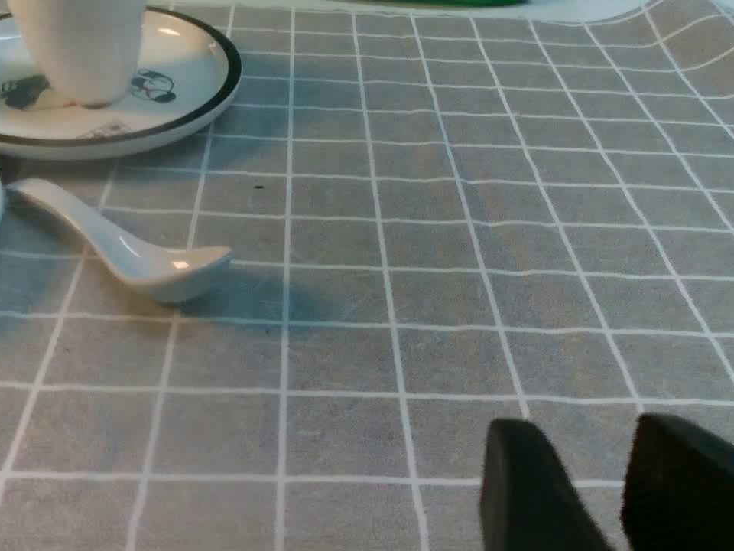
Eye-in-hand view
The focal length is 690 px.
Prompt: how far pixel <449, 101> from pixel <329, 30>
I need it in mm.
Response: 133

Prompt: Tell me how far it is between pixel <44, 298> and pixel <571, 417>. I need it in mm.
Response: 232

Prompt: Has pixel <226, 233> got more than 760 mm of space between it and the camera? Return a boolean.
Response: False

